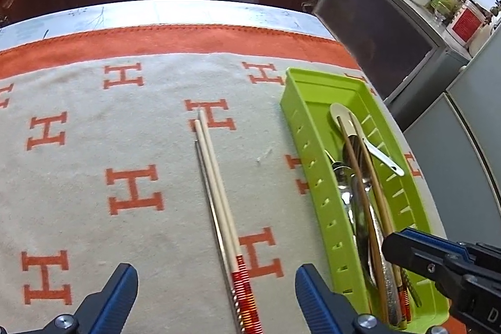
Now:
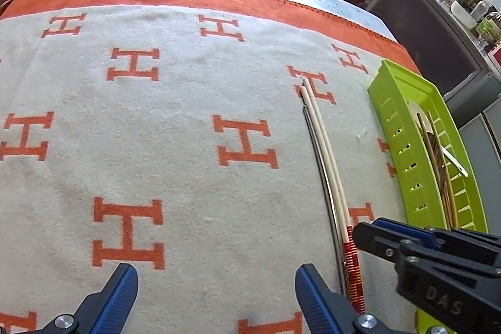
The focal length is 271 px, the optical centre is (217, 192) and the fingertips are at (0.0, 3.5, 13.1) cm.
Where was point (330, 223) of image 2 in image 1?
[218, 254]
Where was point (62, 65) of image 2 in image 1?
out of view
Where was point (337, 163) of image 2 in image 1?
[227, 194]
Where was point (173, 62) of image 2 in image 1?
[77, 123]
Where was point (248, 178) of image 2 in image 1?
[135, 223]
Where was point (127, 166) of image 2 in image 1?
[42, 225]
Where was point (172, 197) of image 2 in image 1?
[74, 247]
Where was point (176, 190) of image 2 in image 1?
[76, 241]
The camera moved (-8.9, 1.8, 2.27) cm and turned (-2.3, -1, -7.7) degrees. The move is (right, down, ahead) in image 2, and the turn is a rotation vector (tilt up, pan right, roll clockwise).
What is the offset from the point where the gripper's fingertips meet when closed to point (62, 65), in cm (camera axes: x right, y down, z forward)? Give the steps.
Same point in image 1: out of view, so can't triangulate
Estimated depth ≈ 20.0 cm
Right of the camera ≈ -14.4 cm
Down from the camera ≈ -11.7 cm
From the fingertips = (right, down, depth) - fingertips = (-14.4, -11.7, 20.0) - (0.0, 3.5, 13.1) = (-14.4, -15.2, 6.9) cm
If I closed now, would that point be between the fingertips? no
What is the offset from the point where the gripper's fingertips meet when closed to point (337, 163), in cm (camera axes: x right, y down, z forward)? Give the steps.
Same point in image 1: (227, 194)
Lens distortion: too large to triangulate
Estimated depth ≈ 21.9 cm
Right of the camera ≈ 10.4 cm
Down from the camera ≈ -2.5 cm
From the fingertips = (right, down, depth) - fingertips = (10.4, -2.5, 21.9) - (0.0, 3.5, 13.1) = (10.4, -6.0, 8.8) cm
If I closed now, would that point be between the fingertips? no
